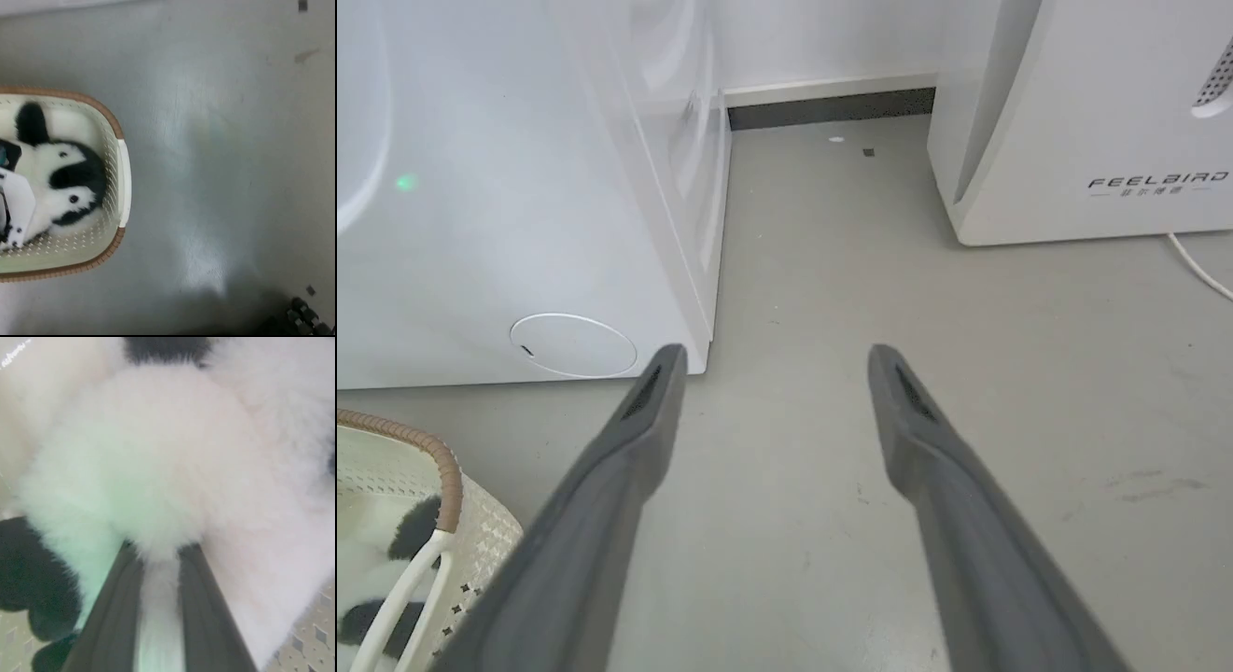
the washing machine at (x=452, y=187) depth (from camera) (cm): 27.8
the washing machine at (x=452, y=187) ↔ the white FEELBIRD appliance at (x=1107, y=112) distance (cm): 53.6
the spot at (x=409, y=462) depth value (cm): 35.0
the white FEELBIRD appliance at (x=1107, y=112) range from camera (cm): 41.8
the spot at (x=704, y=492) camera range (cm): 43.1
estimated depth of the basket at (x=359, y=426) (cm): 31.7
